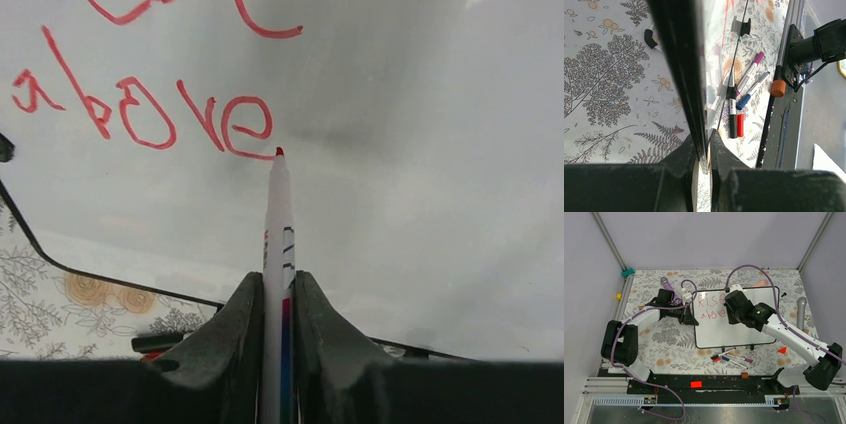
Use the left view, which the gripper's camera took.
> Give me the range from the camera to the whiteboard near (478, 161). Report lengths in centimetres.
around 17.8 cm
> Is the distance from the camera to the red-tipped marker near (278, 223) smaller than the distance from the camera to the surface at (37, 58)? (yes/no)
yes
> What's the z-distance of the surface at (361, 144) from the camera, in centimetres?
around 18.2 cm
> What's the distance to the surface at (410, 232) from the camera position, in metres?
around 0.223 m
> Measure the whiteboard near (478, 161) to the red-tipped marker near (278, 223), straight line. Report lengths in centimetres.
around 8.8 cm
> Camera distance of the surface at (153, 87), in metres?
around 0.178 m
